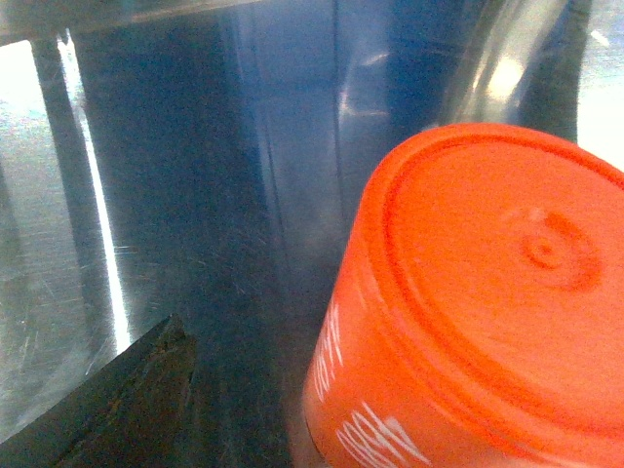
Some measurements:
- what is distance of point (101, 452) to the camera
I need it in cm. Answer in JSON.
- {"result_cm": 6.2}
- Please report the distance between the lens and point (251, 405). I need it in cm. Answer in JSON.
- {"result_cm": 11.0}
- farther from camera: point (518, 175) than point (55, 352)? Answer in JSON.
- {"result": false}
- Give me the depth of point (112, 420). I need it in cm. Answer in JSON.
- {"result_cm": 6.6}
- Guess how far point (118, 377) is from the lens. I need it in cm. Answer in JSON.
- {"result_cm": 7.3}
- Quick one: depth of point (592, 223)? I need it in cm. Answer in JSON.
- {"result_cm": 6.1}
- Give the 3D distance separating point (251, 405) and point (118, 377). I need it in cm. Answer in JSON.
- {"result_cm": 4.5}
